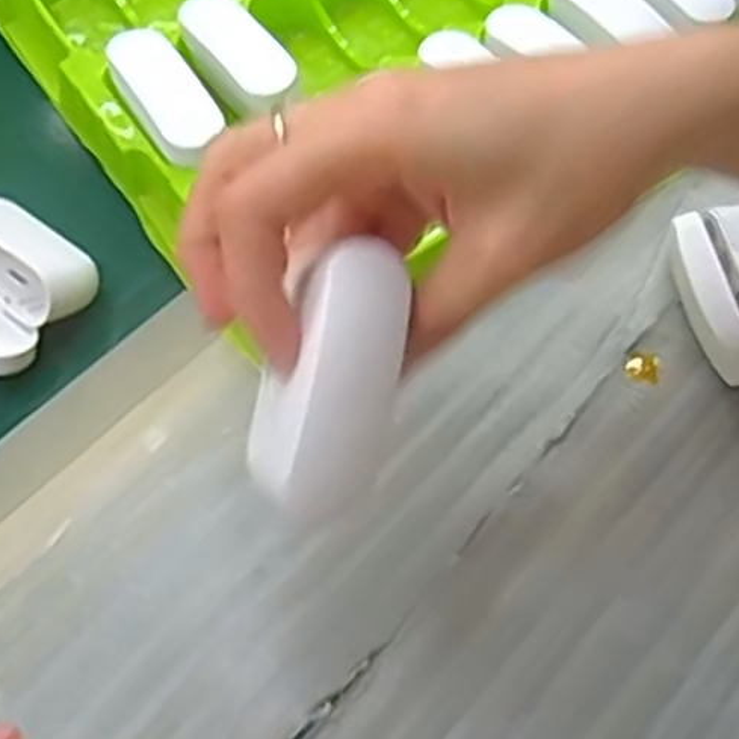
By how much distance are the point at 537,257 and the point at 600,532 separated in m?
0.11

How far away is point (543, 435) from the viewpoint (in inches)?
12.68

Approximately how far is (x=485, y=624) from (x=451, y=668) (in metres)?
0.02

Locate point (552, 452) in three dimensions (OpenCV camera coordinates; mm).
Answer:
(61, 27, 318)

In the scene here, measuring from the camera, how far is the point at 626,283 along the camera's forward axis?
34.3 centimetres

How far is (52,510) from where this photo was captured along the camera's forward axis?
0.34 m

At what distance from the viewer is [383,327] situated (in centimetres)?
23.0

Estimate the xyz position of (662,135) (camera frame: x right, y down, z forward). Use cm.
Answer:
(7.0, -5.6, 22.1)

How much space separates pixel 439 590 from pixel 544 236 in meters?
0.12

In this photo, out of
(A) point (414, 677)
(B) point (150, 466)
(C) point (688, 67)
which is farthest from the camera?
(B) point (150, 466)

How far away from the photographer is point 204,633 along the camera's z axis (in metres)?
0.31

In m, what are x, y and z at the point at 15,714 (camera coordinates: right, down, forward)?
(-0.096, 0.094, 0.305)

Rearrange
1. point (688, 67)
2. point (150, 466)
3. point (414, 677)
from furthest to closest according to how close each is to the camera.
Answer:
point (150, 466) → point (414, 677) → point (688, 67)

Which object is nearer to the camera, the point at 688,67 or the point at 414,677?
the point at 688,67

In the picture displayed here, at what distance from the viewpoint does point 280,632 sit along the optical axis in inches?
11.99

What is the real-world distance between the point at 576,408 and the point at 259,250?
0.480 ft

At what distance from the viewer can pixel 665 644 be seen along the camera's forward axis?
11.22 inches

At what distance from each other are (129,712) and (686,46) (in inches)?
9.36

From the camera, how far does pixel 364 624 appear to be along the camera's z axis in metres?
0.30

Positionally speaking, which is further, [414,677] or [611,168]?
[414,677]

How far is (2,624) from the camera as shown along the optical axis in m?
0.32

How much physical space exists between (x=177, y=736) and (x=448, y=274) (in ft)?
0.51
